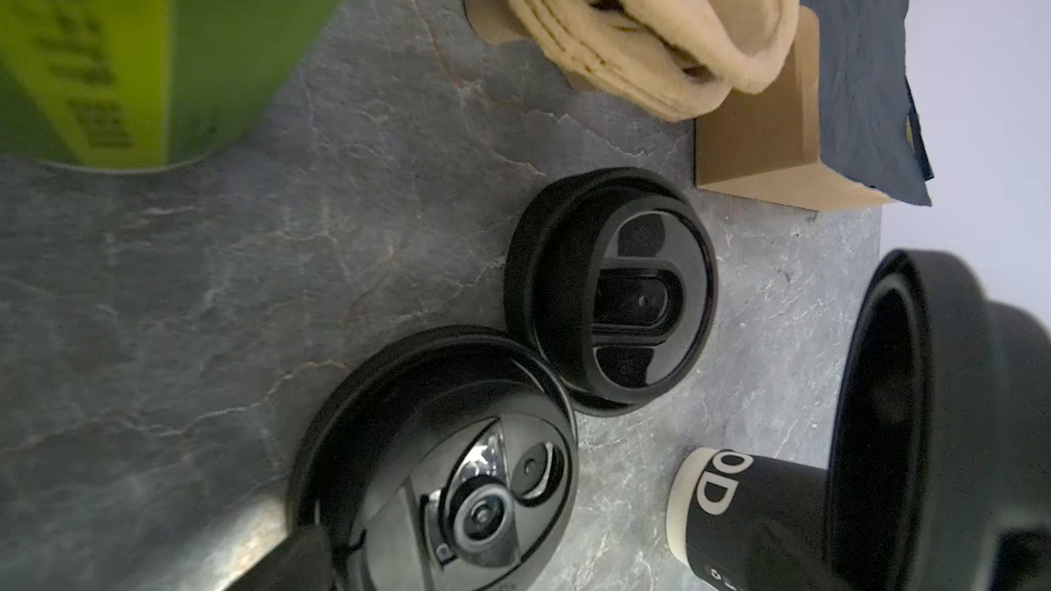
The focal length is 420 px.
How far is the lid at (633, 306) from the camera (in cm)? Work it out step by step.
Real size ≈ 8.5 cm
Opposite edges: (537, 196), (689, 370)
Size in the image = √((689 − 537)² + (370 − 196)²) = 231 px
Distance from the camera = focal length × real size ÷ size in the image = 420 × 8.5 ÷ 231 = 15.5 cm
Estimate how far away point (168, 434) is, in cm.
9.6
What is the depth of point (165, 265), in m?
0.095
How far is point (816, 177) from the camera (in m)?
0.207
